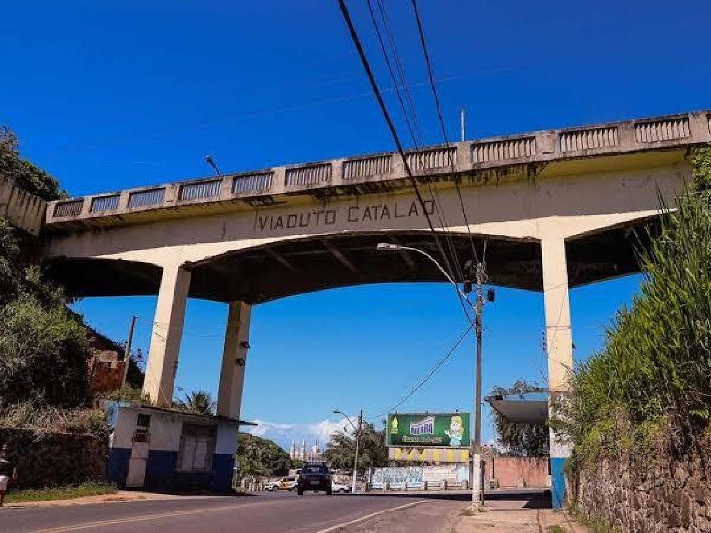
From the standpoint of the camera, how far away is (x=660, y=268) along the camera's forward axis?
7.91m

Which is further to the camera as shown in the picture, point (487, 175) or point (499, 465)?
point (499, 465)

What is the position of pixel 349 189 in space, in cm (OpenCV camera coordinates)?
(-19, -269, 2135)

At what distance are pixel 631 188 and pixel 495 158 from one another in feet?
13.5

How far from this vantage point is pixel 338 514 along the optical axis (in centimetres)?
1532

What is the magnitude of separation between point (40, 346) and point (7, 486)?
6064 millimetres

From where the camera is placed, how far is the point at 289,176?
22402 mm

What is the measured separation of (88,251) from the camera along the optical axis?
85.0 feet

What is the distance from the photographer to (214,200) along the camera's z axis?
76.0ft

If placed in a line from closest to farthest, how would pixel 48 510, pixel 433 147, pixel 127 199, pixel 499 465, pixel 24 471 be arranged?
pixel 48 510 < pixel 24 471 < pixel 433 147 < pixel 127 199 < pixel 499 465

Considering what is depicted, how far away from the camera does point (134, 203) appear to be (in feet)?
81.7

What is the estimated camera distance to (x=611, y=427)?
1027 centimetres

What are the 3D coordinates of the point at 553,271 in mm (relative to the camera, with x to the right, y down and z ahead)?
(5988, 148, 18453)

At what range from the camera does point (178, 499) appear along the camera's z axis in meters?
19.0

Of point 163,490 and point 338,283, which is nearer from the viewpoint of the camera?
point 163,490

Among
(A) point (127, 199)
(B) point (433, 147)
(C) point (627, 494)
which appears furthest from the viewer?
(A) point (127, 199)

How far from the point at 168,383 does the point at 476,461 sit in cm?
1177

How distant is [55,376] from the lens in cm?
2130

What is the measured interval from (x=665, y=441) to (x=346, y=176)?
15571mm

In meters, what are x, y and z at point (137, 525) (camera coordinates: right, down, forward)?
(-3.72, 4.42, 10.49)

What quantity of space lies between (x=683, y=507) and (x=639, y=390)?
7.22 feet

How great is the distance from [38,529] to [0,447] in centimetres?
824

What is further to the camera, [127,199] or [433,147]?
[127,199]
